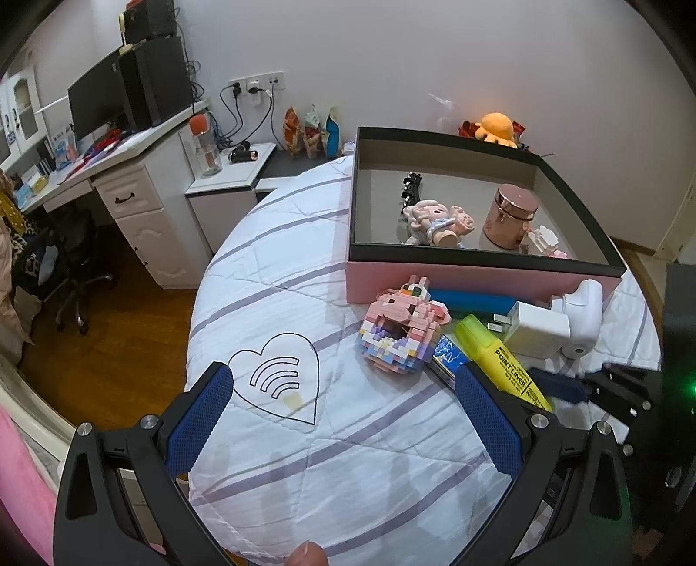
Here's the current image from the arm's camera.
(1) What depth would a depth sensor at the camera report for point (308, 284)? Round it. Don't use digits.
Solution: twenty-two centimetres
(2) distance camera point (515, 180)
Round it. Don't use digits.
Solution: thirty-two centimetres
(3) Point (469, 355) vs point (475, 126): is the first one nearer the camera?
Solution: yes
